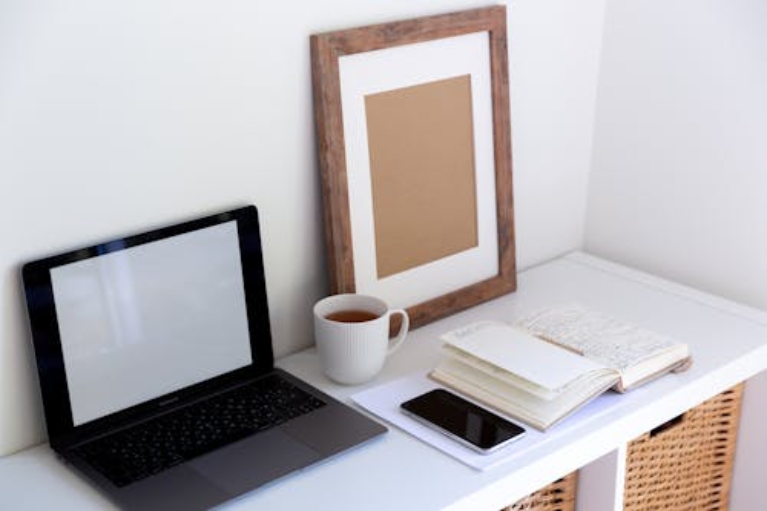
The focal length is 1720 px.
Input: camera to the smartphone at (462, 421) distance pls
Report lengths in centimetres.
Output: 181.5
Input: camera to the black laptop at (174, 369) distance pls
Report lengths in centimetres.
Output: 183.4
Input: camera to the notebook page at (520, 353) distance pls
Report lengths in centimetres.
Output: 187.3
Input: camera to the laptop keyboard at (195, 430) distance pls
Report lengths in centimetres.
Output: 179.3
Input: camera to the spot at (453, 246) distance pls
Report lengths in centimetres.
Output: 208.7
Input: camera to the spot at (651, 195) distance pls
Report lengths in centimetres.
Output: 221.5
